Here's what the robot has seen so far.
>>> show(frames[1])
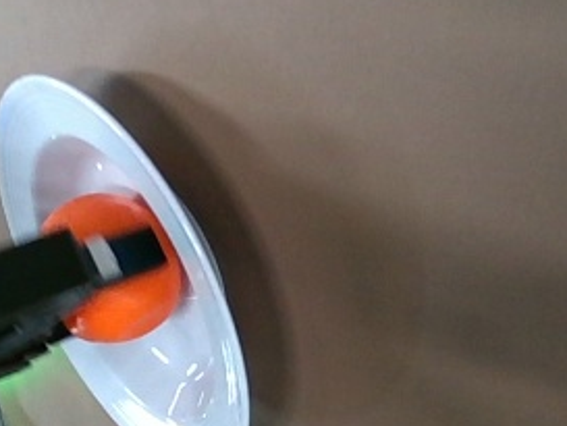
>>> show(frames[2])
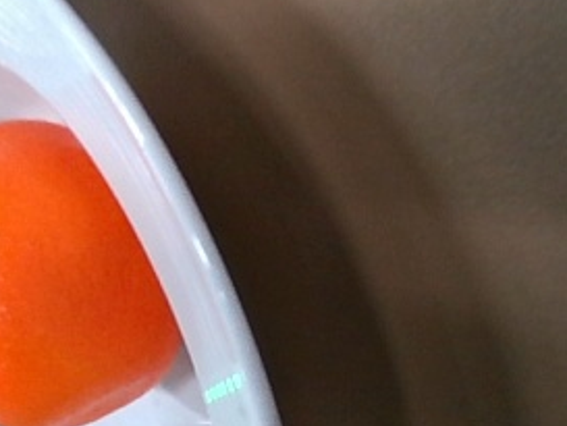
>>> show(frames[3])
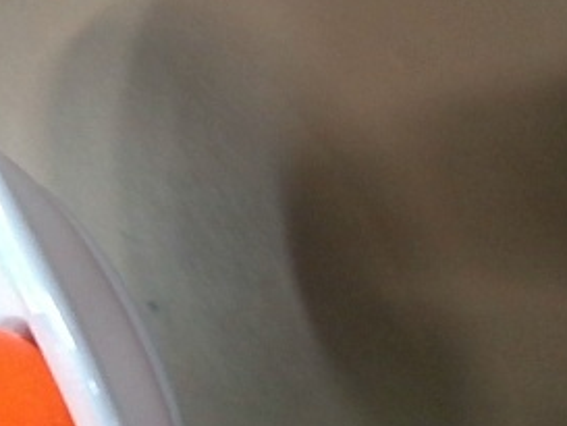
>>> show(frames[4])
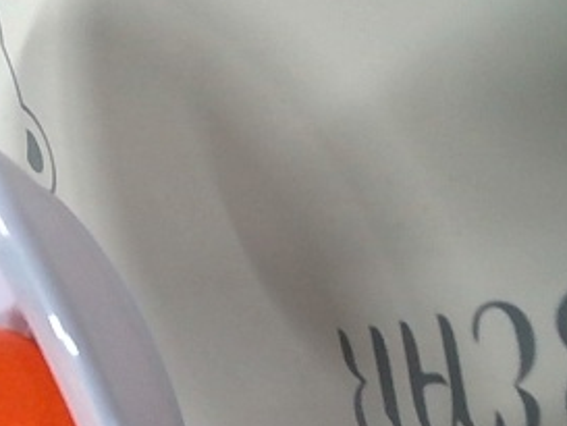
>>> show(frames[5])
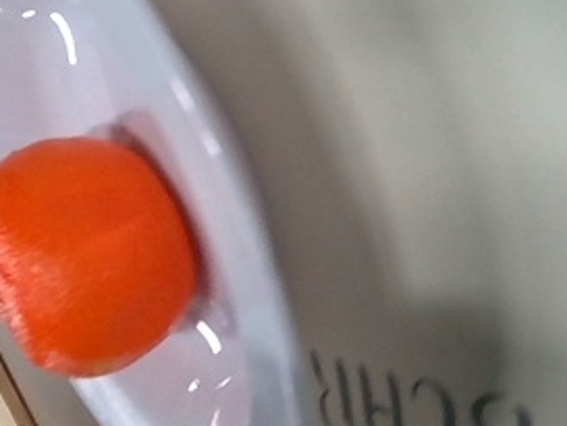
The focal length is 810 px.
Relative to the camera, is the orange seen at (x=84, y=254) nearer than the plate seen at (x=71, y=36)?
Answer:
yes
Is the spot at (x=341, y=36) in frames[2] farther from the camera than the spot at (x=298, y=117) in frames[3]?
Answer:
no
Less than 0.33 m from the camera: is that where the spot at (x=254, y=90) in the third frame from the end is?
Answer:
yes
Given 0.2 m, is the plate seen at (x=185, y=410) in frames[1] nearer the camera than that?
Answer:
no
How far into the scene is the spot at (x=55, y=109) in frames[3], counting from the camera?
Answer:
0.287 m
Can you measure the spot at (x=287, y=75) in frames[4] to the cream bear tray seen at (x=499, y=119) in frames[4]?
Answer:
0.052 m
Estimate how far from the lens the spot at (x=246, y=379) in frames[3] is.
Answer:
0.223 m
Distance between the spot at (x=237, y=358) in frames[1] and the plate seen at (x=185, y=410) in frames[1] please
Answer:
0.100 m
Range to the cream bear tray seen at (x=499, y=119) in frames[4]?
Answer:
0.133 m
